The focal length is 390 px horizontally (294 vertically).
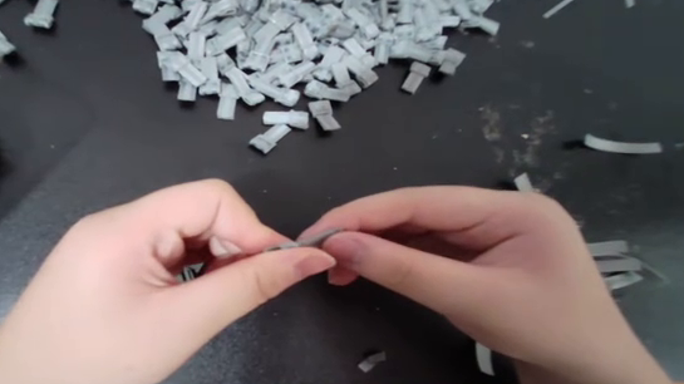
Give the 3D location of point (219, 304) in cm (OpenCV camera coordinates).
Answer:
(-3.5, 4.3, 10.5)

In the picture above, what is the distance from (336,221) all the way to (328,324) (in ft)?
0.36

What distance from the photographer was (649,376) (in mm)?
162

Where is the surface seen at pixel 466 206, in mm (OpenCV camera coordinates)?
(38, 7, 138)

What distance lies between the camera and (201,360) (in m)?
0.18

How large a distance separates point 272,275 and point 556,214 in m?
0.10

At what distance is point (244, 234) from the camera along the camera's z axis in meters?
0.12

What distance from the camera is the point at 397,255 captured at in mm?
129

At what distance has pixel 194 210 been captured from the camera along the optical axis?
4.38 inches

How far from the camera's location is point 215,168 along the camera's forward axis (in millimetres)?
216

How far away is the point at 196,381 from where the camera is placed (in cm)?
18.0

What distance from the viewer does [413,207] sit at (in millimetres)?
139

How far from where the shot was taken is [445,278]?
126mm

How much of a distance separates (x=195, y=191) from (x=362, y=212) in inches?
2.25

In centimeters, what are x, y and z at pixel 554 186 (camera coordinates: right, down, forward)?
(13.1, -0.3, 29.2)
